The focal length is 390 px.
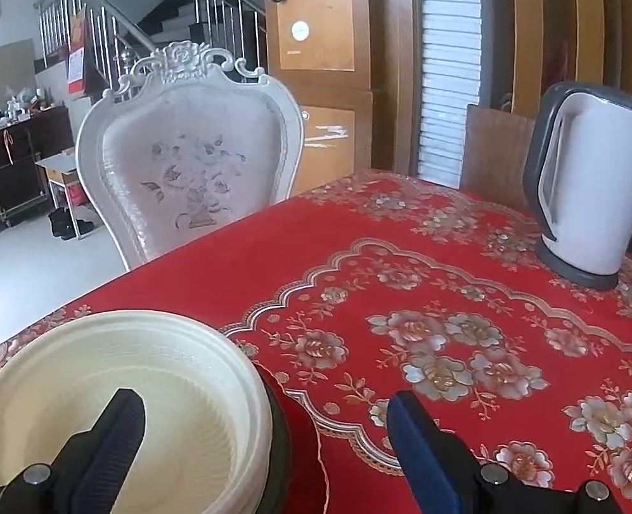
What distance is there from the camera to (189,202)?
79.6cm

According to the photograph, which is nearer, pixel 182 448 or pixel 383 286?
pixel 182 448

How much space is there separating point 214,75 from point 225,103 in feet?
0.220

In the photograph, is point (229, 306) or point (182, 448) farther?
point (229, 306)

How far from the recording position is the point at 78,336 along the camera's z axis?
0.602 feet

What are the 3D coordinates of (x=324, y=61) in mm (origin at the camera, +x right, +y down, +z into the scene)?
(41, -588, 1077)

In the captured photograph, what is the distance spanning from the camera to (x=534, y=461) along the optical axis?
0.723 feet

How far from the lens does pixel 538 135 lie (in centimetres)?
38.0

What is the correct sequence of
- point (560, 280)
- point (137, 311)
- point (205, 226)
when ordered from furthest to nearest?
point (205, 226), point (560, 280), point (137, 311)

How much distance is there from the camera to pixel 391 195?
65.3cm

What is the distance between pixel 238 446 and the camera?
16.5 cm

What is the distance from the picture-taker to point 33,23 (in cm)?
257.9

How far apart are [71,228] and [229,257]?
2260 millimetres

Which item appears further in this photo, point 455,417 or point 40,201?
point 40,201

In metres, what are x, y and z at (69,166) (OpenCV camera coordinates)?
(-1.454, -0.580, 1.974)

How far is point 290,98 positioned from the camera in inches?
31.36

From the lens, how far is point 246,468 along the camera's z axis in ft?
0.447

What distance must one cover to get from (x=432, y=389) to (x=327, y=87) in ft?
3.375

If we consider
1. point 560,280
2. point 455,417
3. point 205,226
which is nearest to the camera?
point 455,417

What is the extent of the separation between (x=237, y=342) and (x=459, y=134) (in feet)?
3.105

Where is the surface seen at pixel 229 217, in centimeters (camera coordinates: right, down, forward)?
(-19.0, -8.9, 84.6)

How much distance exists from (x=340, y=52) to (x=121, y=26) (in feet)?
5.624

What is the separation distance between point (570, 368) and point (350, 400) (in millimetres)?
215
